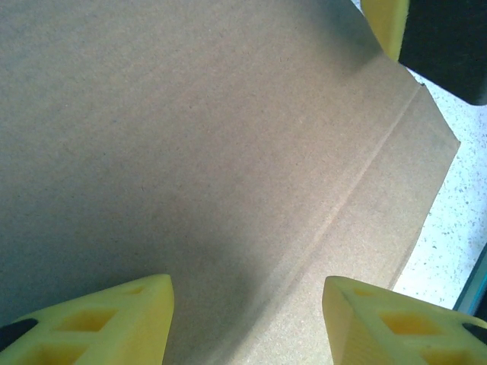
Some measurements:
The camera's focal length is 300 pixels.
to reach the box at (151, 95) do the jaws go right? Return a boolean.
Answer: False
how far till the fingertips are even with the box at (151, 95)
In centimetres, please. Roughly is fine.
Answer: 4 cm in the pointing direction.
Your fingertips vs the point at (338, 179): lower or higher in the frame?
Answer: In the frame, the fingertips appear lower than the point at (338, 179).
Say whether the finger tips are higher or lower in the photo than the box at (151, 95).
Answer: In the photo, the finger tips appear lower than the box at (151, 95).
